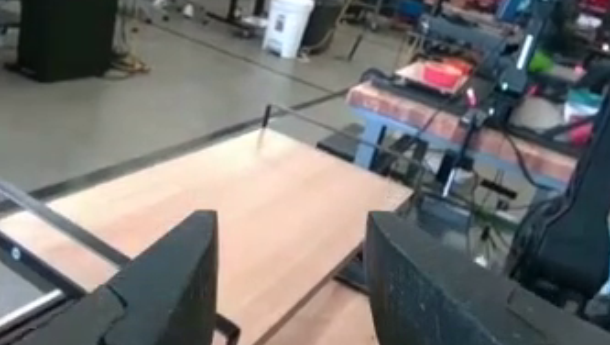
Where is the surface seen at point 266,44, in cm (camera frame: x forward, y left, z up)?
(560.6, 37.5, 121.8)

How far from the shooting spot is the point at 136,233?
43.7 cm

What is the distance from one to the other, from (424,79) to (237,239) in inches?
63.47

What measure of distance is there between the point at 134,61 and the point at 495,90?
323.6 cm

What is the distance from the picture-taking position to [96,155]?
2.924 meters

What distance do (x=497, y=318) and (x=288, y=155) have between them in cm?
61.5

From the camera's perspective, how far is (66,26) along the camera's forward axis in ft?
11.877

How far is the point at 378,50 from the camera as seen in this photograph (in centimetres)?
539.2

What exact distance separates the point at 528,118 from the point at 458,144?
32.0 centimetres

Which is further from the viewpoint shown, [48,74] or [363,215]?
[48,74]

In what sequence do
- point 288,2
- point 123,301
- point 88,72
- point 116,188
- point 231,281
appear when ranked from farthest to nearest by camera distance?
1. point 288,2
2. point 88,72
3. point 116,188
4. point 231,281
5. point 123,301

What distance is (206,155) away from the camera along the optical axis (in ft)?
2.011

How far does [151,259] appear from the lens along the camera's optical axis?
0.271 feet

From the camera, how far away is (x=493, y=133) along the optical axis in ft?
5.774

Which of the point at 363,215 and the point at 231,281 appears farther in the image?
the point at 363,215

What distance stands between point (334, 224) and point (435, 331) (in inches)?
18.63

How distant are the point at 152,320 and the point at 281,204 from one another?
0.491 meters

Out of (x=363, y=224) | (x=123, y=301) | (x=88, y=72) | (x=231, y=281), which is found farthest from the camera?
(x=88, y=72)

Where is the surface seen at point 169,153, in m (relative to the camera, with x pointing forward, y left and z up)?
(3.197, 0.746, 0.106)

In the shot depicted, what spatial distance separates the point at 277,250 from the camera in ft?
1.574

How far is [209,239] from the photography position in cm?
9.2

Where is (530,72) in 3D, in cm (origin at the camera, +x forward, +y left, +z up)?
(187.7, -68.6, 30.9)

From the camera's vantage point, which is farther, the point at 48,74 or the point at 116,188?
the point at 48,74
